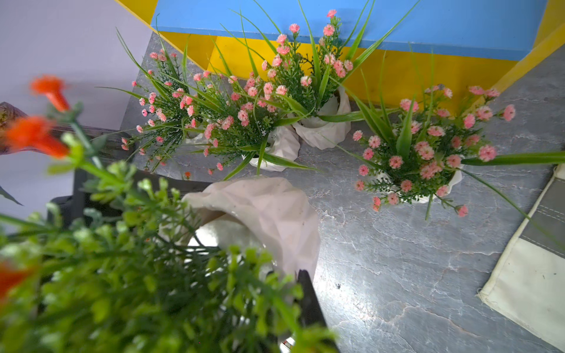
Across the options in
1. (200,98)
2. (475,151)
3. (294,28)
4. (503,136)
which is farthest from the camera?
(503,136)

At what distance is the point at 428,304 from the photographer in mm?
267

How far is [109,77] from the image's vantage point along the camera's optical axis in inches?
22.52

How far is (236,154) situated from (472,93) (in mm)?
244

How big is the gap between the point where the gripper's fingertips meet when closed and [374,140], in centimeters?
14.5

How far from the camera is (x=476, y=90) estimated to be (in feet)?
0.51

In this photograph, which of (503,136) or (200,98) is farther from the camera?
(503,136)

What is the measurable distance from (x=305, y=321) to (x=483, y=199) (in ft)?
1.06

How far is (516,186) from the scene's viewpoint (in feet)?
0.82

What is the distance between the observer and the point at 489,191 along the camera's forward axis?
0.26m

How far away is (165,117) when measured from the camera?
11.08 inches

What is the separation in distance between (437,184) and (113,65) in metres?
0.79

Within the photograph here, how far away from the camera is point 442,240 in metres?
0.27

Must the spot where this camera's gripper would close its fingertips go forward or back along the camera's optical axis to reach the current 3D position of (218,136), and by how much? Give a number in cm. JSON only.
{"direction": "forward", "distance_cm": 14.2}

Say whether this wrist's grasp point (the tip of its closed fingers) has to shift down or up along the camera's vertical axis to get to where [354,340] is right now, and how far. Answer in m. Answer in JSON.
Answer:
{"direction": "down", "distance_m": 0.184}

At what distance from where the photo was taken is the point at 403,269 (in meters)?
0.28

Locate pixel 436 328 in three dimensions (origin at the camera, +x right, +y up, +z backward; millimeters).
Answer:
(201, -194, -262)

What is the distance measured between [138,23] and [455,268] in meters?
0.88

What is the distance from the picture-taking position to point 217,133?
23.8cm

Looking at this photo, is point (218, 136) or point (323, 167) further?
point (323, 167)

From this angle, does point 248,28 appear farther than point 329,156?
No

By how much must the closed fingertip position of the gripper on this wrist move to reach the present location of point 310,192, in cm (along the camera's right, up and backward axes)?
(4.6, 1.7, -25.0)

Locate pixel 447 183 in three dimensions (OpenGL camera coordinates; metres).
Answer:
(0.163, -0.011, -0.197)

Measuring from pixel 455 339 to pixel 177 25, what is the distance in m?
0.56

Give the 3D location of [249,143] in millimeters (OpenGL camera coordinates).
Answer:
(-44, 33, -255)

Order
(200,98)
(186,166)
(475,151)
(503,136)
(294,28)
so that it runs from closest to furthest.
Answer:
(475,151), (294,28), (200,98), (503,136), (186,166)

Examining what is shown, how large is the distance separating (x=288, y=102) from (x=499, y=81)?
0.20m
